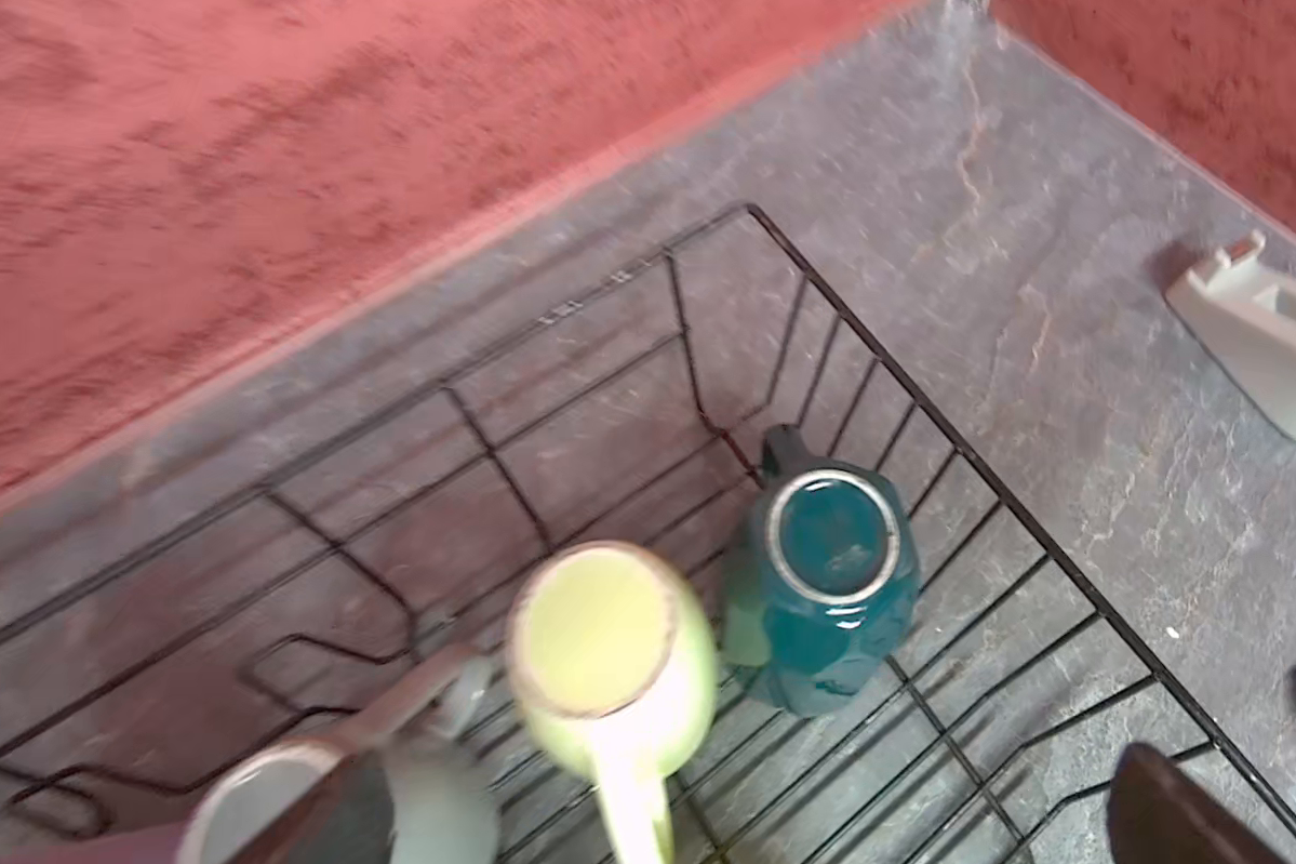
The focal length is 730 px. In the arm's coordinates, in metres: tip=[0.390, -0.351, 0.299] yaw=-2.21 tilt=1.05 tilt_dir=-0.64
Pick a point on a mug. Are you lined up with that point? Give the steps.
Mug: at (608, 651)
Where the gripper would land if lowered vertically: (745, 852)
Offset right in the image ~ -0.047 m
Offset up in the image ~ 0.051 m
Image right, in the arm's axes = (cos(yaw), sin(yaw)) = (cos(-2.21), sin(-2.21)) = (-0.597, -0.803)
Image up, in the arm's axes = (-sin(yaw), cos(yaw)) = (0.803, -0.597)
Move = offset right * image right + offset up * image up = -0.047 * (-0.597, -0.803) + 0.051 * (0.803, -0.597) = (0.069, 0.007) m
Goal = tip + move = (0.390, -0.351) + (0.069, 0.007) = (0.459, -0.344) m
Length of the move = sqrt(0.069**2 + 0.007**2) = 0.069 m
Lined up (within 0.02 m)? 0.069 >= 0.02, so no
